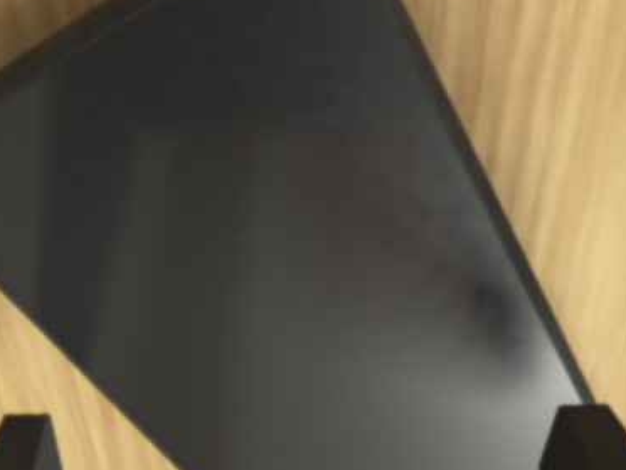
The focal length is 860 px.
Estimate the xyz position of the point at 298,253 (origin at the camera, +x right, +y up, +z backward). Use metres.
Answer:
(-0.002, -0.003, -0.124)

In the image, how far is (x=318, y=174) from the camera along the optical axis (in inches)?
4.62

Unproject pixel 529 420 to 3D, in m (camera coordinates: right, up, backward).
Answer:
(0.036, -0.031, -0.148)

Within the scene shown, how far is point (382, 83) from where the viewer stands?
0.111m

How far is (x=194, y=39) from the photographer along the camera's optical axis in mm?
105

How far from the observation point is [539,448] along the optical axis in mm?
153

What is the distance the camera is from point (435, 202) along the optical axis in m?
0.121

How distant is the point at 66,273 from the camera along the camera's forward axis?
123 mm

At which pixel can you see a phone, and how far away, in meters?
(278, 261), 0.125 meters

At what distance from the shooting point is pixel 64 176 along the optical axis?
4.50 inches

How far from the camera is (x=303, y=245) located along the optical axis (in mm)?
124
